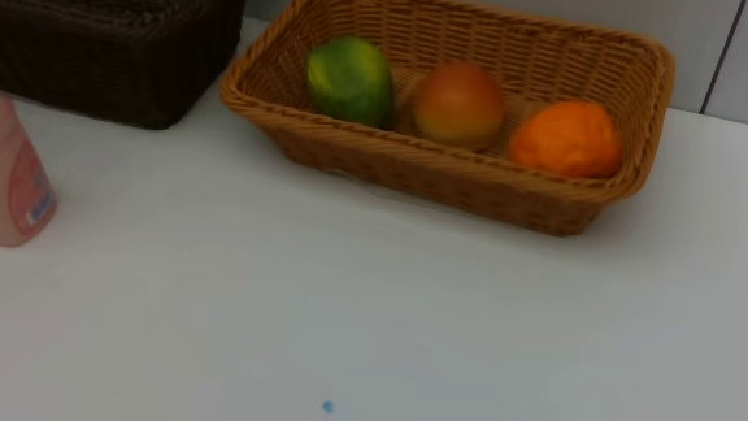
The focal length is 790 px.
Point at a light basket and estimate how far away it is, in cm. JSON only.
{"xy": [417, 164], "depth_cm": 49.6}
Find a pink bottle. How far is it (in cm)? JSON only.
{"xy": [20, 178], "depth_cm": 47.8}
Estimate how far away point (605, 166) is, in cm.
51.0
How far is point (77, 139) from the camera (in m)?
0.57
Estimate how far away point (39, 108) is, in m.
0.59
